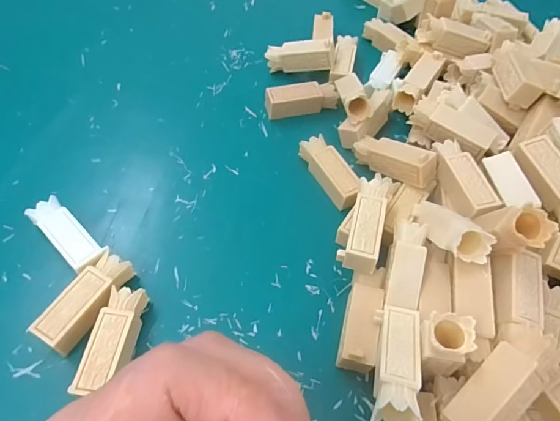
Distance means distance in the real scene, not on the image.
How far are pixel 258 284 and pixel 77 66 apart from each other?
0.279m

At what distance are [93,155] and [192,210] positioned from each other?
9.9cm

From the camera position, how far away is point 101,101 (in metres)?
0.356

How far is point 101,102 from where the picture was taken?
35.6 cm

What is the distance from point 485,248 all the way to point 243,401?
0.185 m

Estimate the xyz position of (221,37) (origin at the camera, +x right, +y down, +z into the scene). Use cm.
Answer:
(-6.0, -17.7, 41.6)

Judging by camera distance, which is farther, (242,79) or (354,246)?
(242,79)

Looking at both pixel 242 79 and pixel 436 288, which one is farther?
pixel 242 79

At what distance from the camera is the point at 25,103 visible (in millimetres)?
353

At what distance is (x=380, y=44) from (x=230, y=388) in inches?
15.47

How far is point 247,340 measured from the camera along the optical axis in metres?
0.247

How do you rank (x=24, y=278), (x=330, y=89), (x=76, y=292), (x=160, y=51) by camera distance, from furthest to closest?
(x=160, y=51), (x=330, y=89), (x=24, y=278), (x=76, y=292)

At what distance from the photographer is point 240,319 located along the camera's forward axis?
0.834 feet

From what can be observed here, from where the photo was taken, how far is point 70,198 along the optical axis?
0.971ft

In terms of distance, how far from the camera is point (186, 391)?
0.095m

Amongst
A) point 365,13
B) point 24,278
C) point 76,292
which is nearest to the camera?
point 76,292

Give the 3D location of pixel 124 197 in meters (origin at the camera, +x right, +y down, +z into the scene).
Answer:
(-0.115, -0.010, 0.300)

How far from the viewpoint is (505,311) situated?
0.225 metres

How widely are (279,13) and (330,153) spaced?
228 mm

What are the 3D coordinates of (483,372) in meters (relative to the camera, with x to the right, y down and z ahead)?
(0.100, 0.079, 0.198)

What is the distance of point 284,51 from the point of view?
370mm

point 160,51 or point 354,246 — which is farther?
point 160,51

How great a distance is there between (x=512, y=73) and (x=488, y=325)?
201 mm
